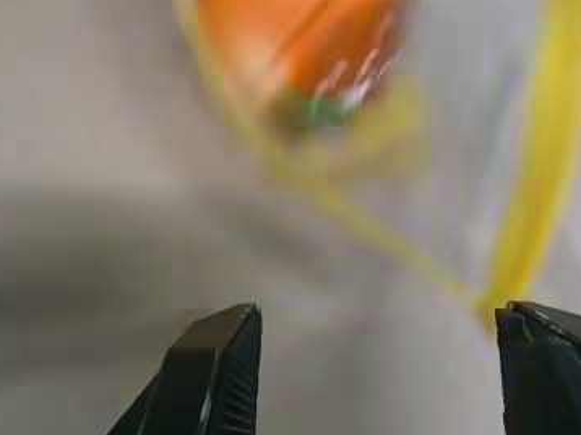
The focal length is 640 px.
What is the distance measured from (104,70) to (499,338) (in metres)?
0.10

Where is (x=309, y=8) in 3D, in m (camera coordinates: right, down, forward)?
(0.004, -0.046, 0.143)

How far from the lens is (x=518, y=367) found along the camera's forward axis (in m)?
0.09

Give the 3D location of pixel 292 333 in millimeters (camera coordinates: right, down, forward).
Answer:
(1, 25, 138)

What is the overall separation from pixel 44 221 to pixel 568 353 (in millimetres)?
91

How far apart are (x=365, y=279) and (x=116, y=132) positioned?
6.8cm

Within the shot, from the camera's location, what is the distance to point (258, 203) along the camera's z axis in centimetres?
15.3

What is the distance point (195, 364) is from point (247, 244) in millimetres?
71

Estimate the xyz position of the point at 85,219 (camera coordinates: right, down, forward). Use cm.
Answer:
(-3.9, 0.1, 12.3)

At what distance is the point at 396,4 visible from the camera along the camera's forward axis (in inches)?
6.16

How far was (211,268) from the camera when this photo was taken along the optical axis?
5.34 inches

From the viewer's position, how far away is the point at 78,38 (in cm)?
14.3

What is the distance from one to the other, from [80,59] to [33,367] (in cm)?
7.0

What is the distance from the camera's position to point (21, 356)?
10.3cm

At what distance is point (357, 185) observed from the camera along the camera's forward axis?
0.18 meters

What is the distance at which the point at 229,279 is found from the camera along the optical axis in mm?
136

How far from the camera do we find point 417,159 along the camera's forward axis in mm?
202

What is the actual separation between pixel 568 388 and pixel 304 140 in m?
0.11
